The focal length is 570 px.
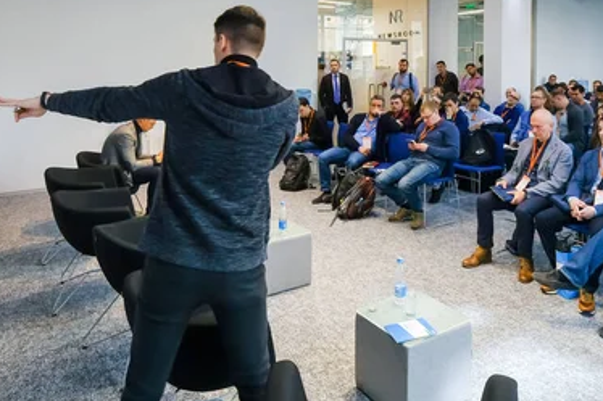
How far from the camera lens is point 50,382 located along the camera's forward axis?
3.07 metres

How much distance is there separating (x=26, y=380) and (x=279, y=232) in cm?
177

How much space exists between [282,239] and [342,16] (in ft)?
33.6

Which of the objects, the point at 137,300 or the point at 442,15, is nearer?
the point at 137,300

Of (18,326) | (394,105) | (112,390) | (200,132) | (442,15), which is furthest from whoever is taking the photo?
(442,15)

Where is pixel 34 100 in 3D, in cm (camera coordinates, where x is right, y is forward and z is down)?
(-83, 188, -32)

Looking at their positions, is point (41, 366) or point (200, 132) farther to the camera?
point (41, 366)

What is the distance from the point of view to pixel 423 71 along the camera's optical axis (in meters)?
11.4

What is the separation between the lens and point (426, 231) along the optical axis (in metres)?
5.59

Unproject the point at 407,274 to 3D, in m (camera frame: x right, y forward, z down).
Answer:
(0.82, 4.42, 0.57)

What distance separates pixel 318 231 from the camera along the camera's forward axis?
5.71 m

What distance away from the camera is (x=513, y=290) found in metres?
4.05

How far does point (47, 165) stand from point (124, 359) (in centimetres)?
594

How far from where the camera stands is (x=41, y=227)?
6089 mm

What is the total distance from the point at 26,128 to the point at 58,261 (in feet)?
13.1

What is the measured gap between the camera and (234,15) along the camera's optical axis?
1.74 metres

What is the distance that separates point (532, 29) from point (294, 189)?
28.9 ft

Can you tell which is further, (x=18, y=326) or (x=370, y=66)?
(x=370, y=66)

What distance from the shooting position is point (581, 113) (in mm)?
6785

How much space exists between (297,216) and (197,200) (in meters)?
4.56

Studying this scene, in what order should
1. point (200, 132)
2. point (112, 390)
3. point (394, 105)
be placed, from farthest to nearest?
point (394, 105)
point (112, 390)
point (200, 132)

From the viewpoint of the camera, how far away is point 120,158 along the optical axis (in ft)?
18.2

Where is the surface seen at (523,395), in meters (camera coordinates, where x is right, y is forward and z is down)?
(1.07, 2.74, 0.94)
